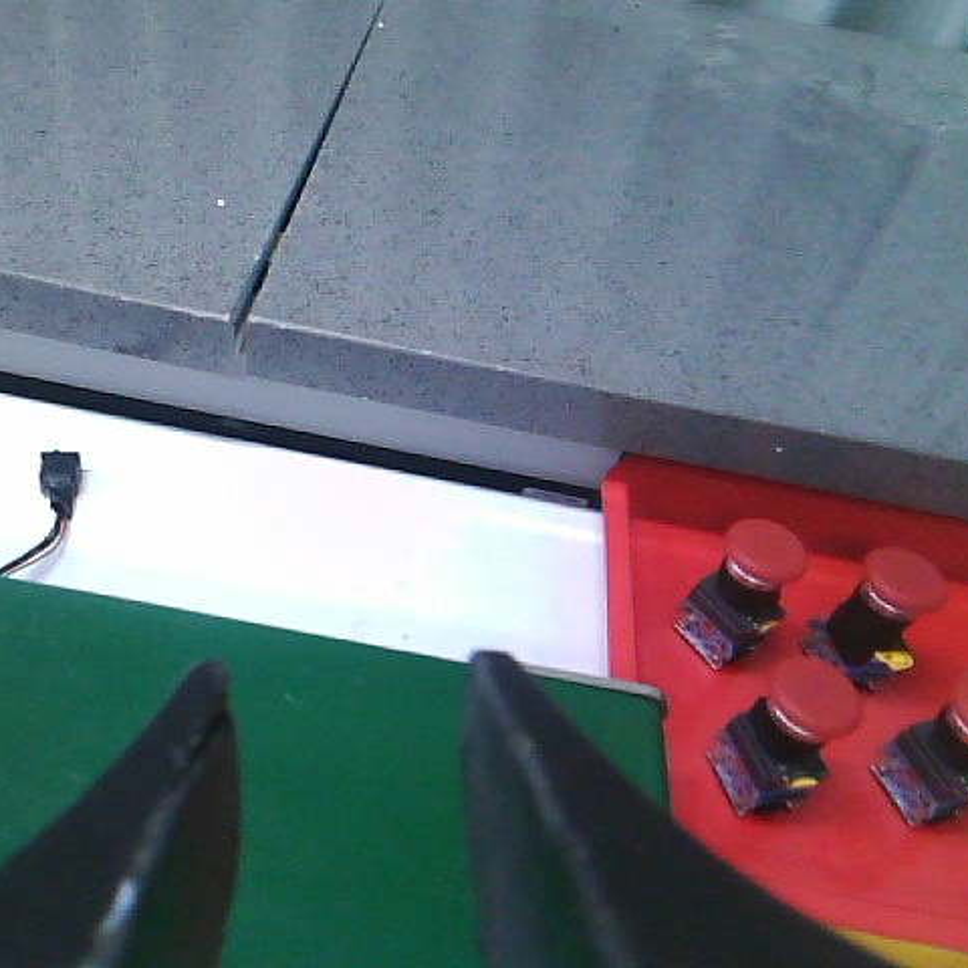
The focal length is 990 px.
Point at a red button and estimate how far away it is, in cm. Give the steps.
Location: (815, 704)
Edge pixels: (784, 730), (840, 674)
Size in pixels = √((840 - 784)² + (730 - 674)²) = 79 px
True size ≈ 3.5 cm
Depth = focal length × true size / size in pixels = 990 × 3.5 / 79 = 43.9 cm
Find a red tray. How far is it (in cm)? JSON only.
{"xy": [841, 858], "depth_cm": 43.9}
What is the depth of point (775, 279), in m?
0.604
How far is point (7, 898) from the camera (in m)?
0.068
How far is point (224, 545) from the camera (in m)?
0.530
